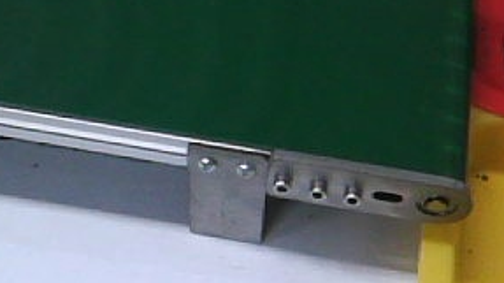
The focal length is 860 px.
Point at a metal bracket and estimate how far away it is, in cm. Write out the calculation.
Location: (227, 176)
Edge pixels: (190, 189), (263, 196)
Apparent size = √((263 − 190)² + (196 − 189)²) = 73 px
True size ≈ 3.2 cm
Depth = focal length × true size / apparent size = 860 × 3.2 / 73 = 37.7 cm
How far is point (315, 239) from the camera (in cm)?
40.1
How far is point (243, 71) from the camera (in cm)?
36.3
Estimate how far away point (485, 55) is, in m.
0.461
